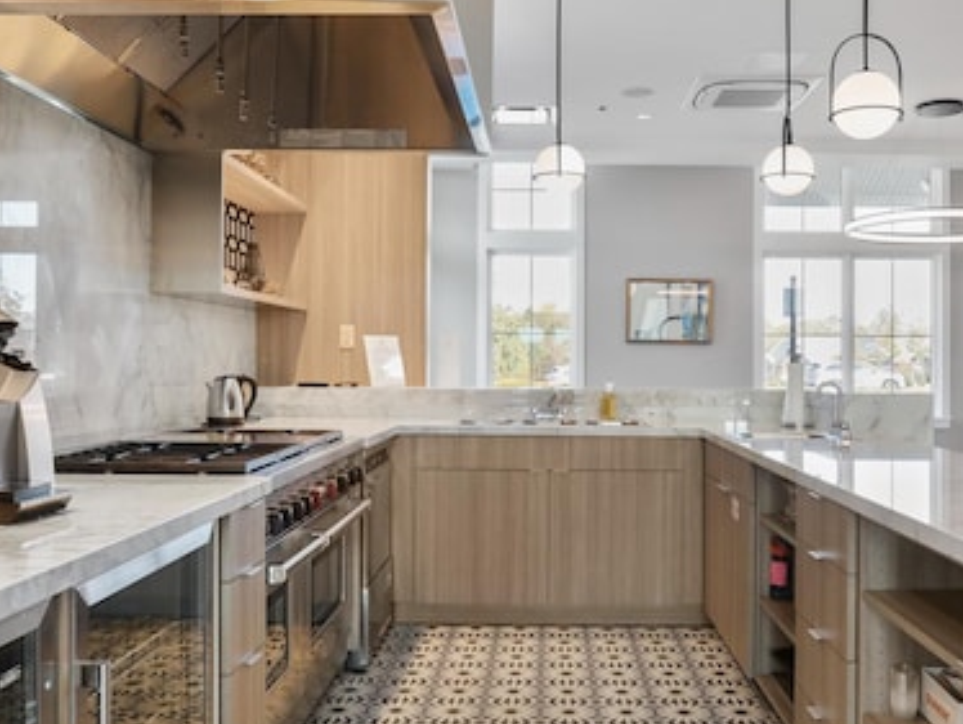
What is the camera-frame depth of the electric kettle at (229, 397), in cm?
355.9
